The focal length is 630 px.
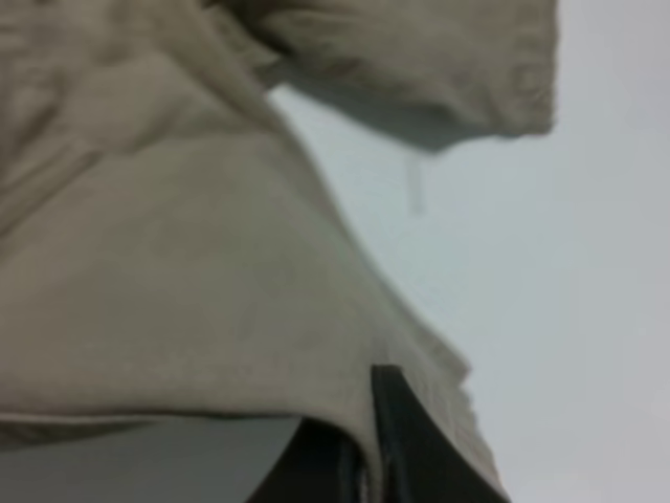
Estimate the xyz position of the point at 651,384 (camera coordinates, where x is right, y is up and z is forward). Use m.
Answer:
(0.190, -0.076, 0.380)

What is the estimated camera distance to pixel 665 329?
0.391 meters

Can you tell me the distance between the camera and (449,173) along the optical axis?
35.0cm

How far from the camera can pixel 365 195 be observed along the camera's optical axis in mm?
328

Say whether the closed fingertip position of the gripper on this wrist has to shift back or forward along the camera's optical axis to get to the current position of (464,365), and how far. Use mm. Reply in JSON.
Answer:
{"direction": "forward", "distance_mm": 211}

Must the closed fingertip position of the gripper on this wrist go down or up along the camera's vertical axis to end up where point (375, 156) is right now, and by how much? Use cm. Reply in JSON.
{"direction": "up", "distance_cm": 8.3}

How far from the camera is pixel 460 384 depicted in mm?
328

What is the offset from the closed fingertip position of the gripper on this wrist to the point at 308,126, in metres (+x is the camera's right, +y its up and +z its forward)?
(-0.017, 0.097, 0.202)

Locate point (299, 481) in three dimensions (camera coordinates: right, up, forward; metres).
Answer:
(-0.004, -0.028, 0.080)

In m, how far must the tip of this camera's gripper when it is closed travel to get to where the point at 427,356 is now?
0.211

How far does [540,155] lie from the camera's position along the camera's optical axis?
37.6 centimetres

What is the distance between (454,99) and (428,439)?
0.281 meters

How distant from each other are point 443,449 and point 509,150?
1.005 ft

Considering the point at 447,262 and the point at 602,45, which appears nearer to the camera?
the point at 447,262

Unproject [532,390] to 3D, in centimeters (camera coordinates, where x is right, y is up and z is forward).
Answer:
(11.0, -7.4, 34.9)

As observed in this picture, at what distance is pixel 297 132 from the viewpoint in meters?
0.319

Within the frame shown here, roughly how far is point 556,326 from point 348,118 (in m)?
0.166

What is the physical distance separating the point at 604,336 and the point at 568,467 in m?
0.078

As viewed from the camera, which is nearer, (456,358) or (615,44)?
(456,358)

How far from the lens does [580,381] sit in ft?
1.187

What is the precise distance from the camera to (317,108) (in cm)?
32.5

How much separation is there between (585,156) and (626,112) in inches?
1.89

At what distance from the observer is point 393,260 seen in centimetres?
32.9

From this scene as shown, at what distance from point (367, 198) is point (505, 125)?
100mm
